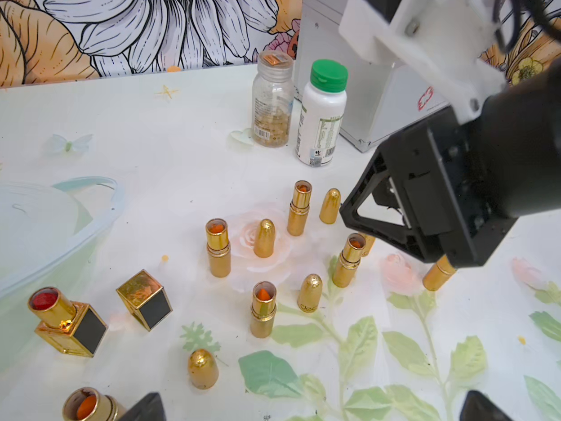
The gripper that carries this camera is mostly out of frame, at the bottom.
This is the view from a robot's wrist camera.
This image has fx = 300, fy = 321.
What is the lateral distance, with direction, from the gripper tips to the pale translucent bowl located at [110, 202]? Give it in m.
Just about 0.210 m to the left.
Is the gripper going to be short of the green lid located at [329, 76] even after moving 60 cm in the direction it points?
nope
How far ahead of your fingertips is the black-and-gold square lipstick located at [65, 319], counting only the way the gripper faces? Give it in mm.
Roughly 91 mm ahead of the tips.
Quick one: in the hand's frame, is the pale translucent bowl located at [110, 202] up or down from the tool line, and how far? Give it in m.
Move 0.020 m down.
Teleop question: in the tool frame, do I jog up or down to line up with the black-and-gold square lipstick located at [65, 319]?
You'd move down.
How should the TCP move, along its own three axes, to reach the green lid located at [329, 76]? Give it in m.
Go 0.013 m to the right, 0.087 m up and 0.293 m forward.
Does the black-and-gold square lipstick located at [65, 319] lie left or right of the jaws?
Looks like left.
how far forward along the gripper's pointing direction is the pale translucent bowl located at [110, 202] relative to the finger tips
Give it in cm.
It's 23.0 cm.
